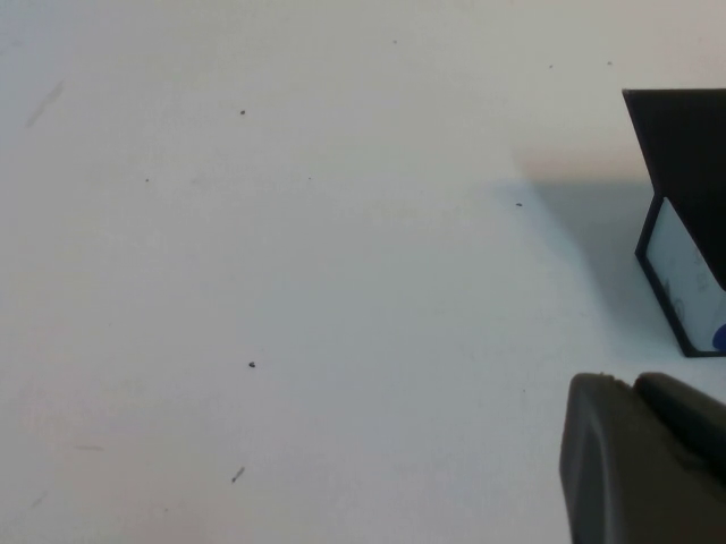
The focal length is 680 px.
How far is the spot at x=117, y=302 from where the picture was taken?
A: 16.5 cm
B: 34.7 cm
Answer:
B
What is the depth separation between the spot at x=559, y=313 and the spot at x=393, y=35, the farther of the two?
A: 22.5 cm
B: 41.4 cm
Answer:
A
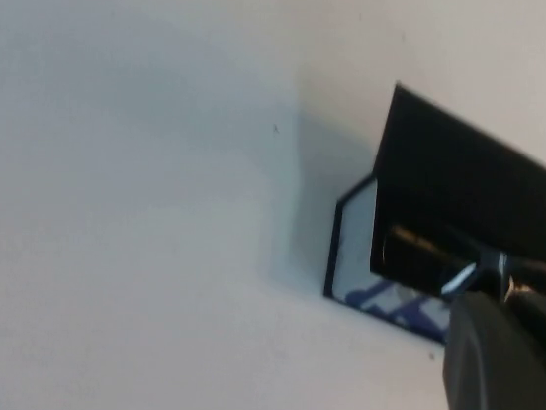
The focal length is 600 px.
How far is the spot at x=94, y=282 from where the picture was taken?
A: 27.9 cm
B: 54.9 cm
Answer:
A
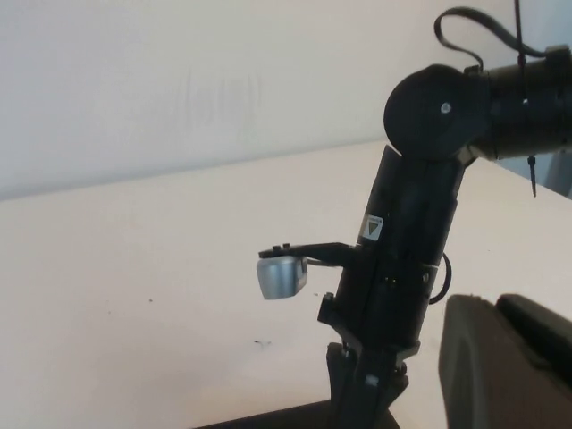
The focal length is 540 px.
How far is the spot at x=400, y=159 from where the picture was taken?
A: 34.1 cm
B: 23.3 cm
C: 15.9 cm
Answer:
A
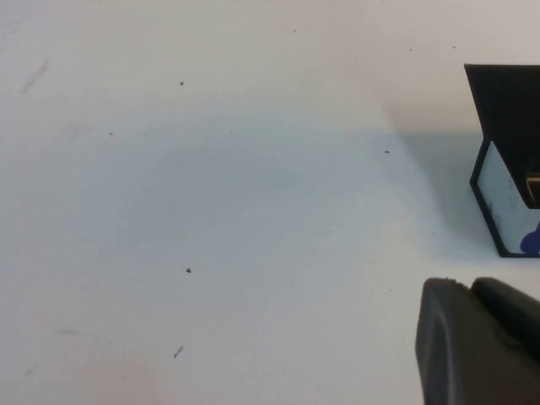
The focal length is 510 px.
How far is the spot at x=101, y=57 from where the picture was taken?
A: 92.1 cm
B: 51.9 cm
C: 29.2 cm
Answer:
B
